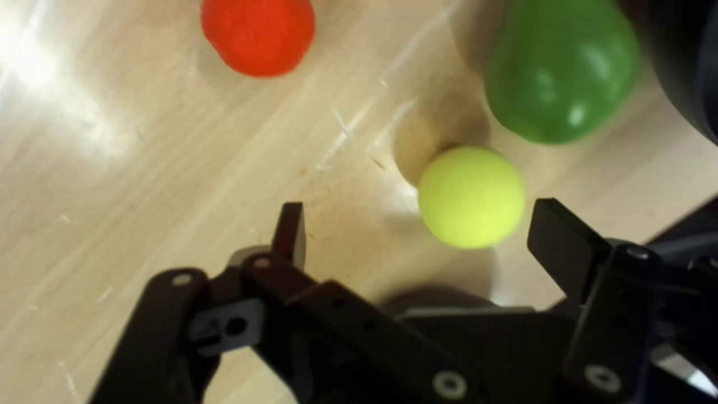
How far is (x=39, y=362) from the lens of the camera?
0.970 ft

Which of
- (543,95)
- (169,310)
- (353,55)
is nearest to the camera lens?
(169,310)

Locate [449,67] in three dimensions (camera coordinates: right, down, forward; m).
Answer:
(0.047, -0.073, 0.220)

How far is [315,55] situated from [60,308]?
234mm

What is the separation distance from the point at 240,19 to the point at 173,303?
10.3 centimetres

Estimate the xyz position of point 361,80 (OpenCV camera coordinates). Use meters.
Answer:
(0.000, -0.065, 0.216)

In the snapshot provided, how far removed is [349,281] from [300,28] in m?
0.189

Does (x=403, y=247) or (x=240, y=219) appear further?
(x=403, y=247)

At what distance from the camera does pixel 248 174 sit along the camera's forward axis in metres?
0.237

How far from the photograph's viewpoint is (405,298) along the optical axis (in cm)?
31.3

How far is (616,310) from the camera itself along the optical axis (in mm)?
87

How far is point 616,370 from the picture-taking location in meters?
0.069

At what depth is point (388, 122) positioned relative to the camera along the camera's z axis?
23.2 centimetres

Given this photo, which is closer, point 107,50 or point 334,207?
point 107,50

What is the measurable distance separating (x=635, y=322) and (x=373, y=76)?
0.552ft

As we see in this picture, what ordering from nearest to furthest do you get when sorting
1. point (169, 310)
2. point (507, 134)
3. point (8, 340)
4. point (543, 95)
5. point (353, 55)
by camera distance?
point (169, 310), point (543, 95), point (353, 55), point (507, 134), point (8, 340)

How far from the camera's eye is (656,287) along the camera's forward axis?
0.316 feet

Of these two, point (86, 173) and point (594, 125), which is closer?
point (594, 125)

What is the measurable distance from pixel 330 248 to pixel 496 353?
0.203 meters

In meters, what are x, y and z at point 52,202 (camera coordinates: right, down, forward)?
(-0.170, -0.001, 0.227)

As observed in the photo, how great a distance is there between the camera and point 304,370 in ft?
0.331

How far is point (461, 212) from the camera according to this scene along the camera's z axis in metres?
0.205

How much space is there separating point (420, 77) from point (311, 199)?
3.80 inches
